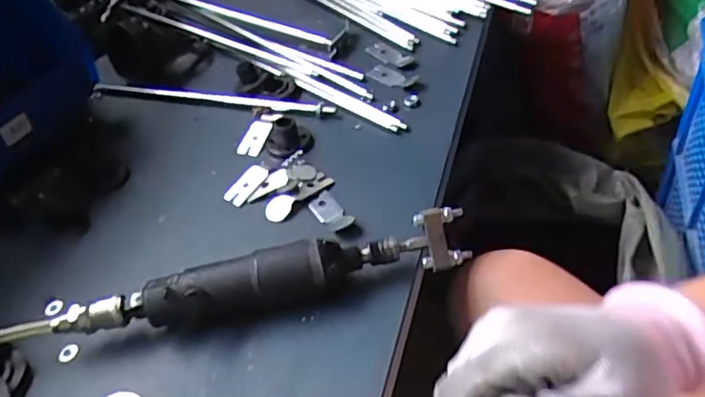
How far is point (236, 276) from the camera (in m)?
0.39
